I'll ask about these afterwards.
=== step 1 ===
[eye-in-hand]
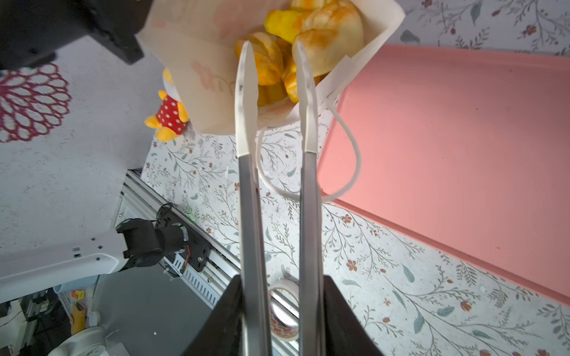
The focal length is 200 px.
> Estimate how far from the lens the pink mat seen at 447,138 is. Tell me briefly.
The camera is 298 mm from the pink mat seen at 447,138.
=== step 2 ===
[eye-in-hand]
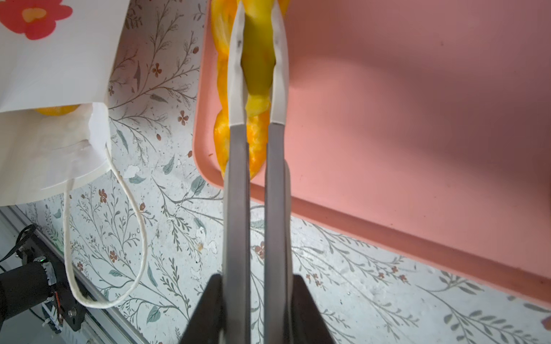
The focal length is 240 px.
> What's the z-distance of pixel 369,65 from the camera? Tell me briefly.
The camera is 165 mm from pixel 369,65.
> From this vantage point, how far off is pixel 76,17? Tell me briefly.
It's 140 mm away.
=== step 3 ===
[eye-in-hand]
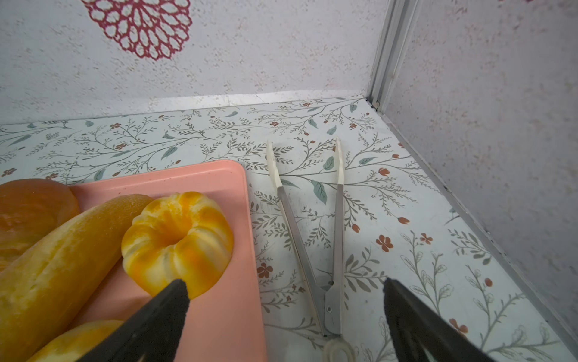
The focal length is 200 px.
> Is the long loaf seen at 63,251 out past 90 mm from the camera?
Yes
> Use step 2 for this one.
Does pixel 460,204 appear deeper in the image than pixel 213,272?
No
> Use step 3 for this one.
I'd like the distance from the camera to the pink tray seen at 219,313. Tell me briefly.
170 mm from the camera.
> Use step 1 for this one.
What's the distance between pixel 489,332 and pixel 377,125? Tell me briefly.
approx 309 mm
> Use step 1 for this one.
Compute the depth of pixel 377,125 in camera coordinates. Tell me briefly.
It's 340 mm away.
